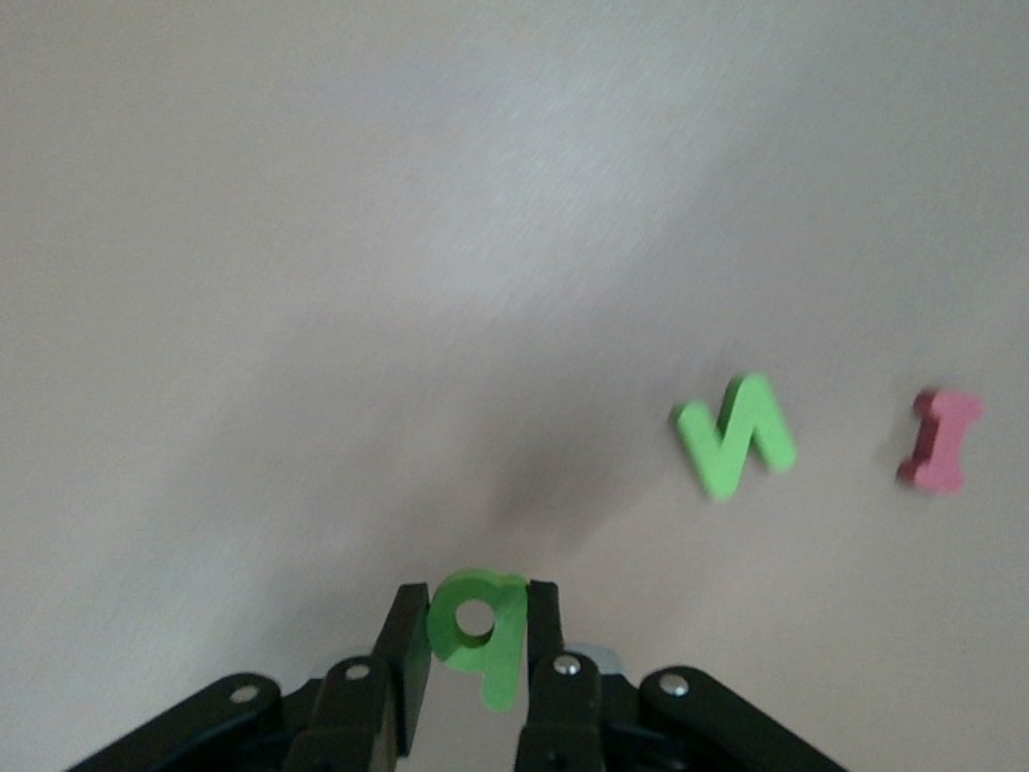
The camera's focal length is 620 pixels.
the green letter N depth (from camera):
19.4 cm
